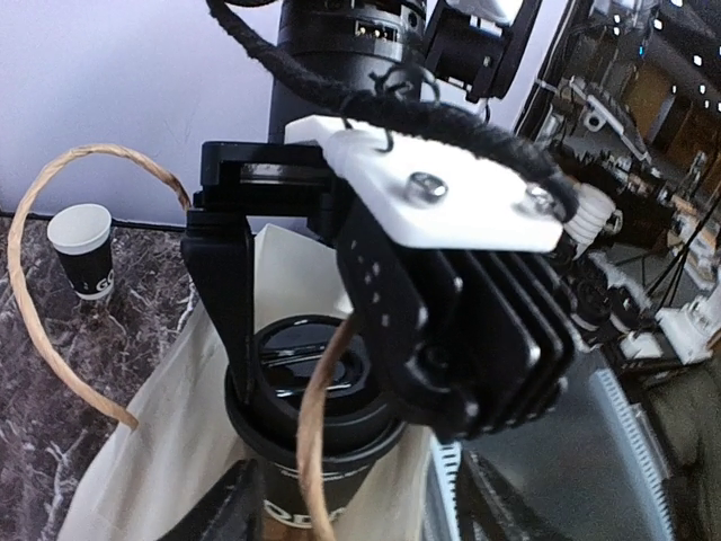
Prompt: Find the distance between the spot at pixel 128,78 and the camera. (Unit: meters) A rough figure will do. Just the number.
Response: 0.48

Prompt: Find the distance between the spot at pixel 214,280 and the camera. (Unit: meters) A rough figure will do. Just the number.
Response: 0.11

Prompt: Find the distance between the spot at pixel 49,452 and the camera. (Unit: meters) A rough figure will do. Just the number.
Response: 0.29

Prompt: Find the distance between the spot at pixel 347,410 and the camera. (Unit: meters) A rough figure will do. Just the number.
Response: 0.15

